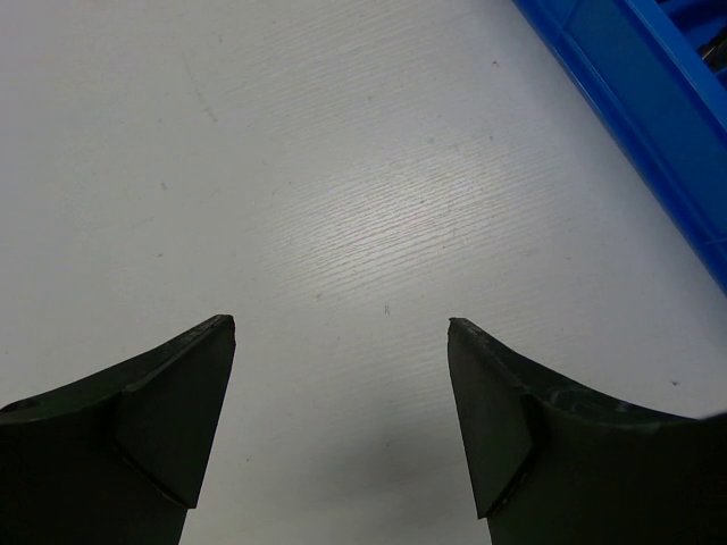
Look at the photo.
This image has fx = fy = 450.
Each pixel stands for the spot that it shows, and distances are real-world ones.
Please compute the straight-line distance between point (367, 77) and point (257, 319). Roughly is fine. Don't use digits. Nineteen centimetres.
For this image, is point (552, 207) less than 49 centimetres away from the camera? Yes.
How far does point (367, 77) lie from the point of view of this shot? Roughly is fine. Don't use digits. Thirty-two centimetres.
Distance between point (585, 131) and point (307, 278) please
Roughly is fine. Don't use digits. Twenty-one centimetres.
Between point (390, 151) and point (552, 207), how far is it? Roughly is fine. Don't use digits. Twelve centimetres.
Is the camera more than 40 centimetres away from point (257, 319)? No.
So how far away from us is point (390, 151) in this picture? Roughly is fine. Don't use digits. Thirty-one centimetres.
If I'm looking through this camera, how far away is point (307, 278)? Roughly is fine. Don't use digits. Thirty-one centimetres.
